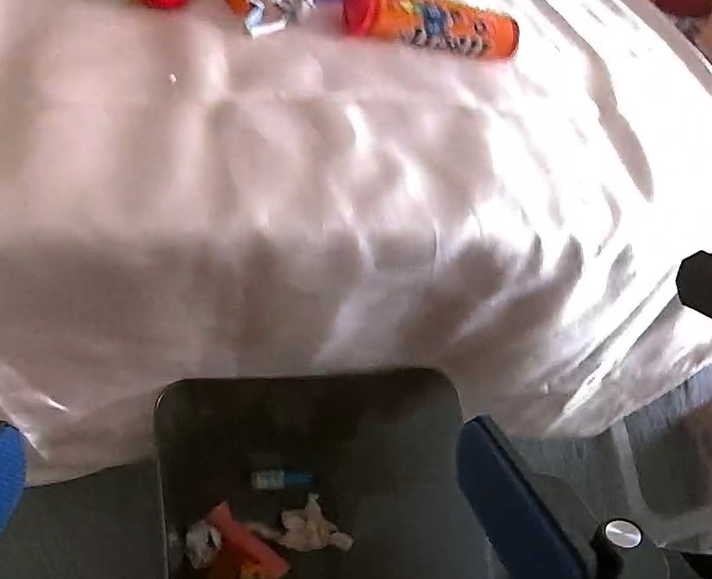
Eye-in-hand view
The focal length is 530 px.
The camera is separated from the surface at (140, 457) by 33.2 cm.
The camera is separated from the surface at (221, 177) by 17.2 cm.
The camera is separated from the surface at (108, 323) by 18.6 cm.
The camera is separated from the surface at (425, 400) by 33.3 cm.
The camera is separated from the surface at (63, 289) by 16.1 cm.
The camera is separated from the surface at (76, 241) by 14.9 cm.
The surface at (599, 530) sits 7.4 cm from the camera.
